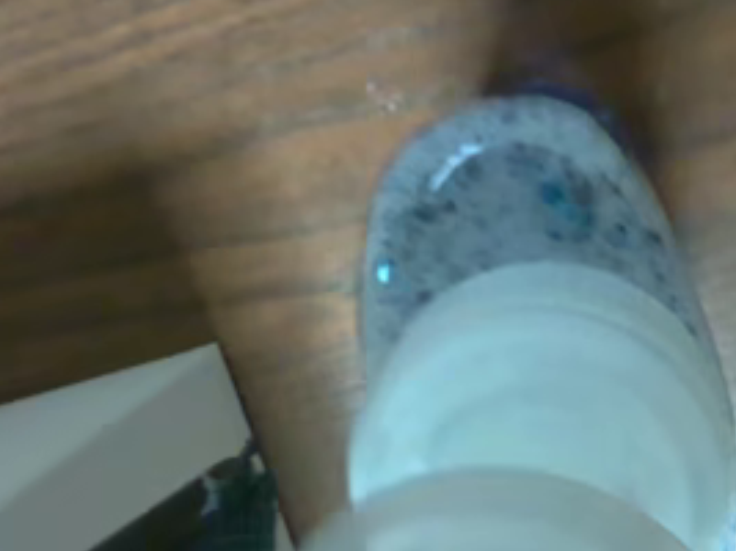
Comparing pixel (213, 535) and pixel (150, 199), the smaller distance from the camera belongs to pixel (213, 535).
The photo places pixel (277, 125) at a depth of 224 mm.
Pixel (373, 119) is at a depth of 217 mm.
Pixel (254, 265) lies at roughly 233 mm from the camera.
